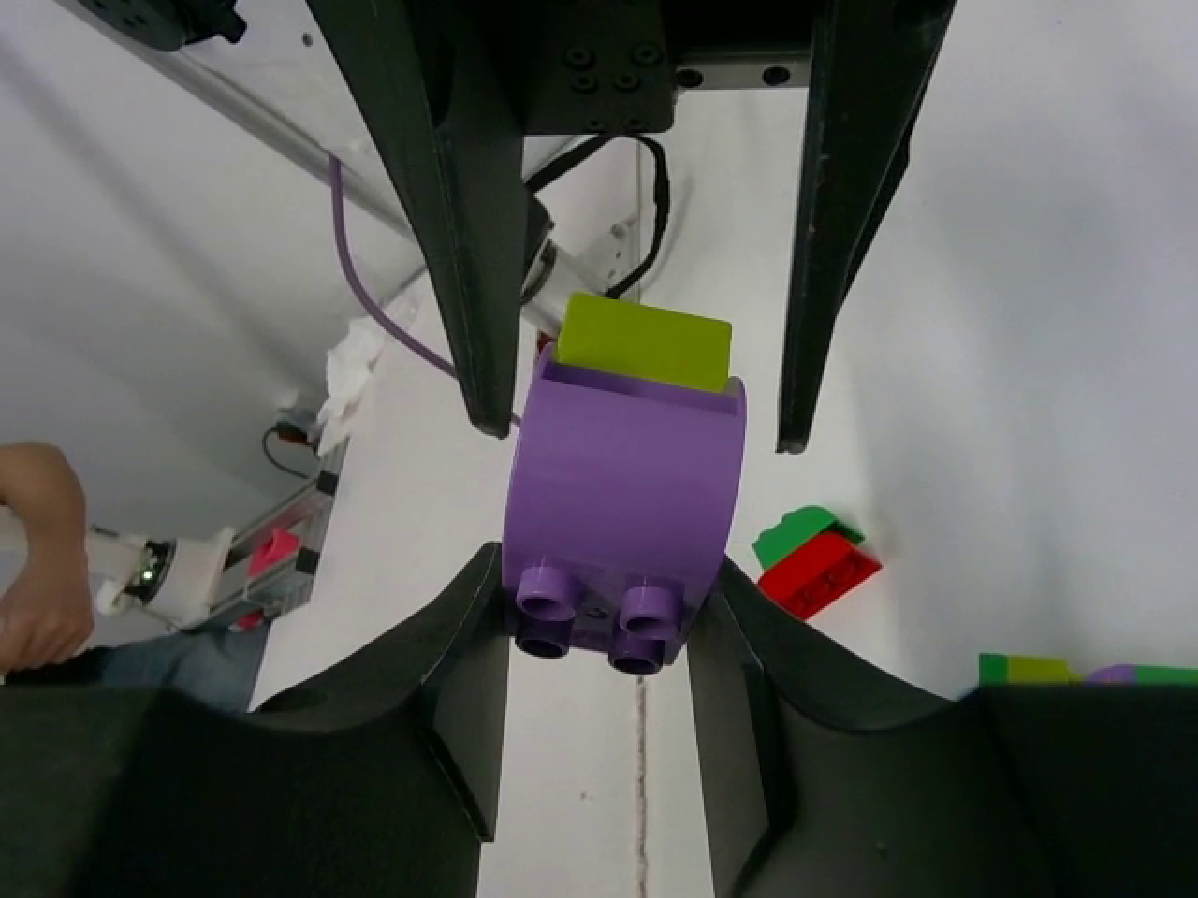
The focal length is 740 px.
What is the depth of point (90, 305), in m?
1.18
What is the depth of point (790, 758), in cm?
6.2
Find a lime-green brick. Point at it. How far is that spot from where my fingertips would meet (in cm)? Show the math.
Where the fingertips would meet: pixel (598, 565), depth ≈ 14.9 cm
Lime-green brick: pixel (609, 335), depth ≈ 13.4 cm
Forward = object depth - fingertip depth = 13.4 - 14.9 = -1.5 cm
Right of the fingertips ≈ 0.2 cm
Down from the fingertips ≈ -4.4 cm
Distance = √(forward² + right² + down²) = √((-1.5)² + 0.2² + (-4.4)²) = 4.7 cm
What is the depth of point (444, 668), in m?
0.09
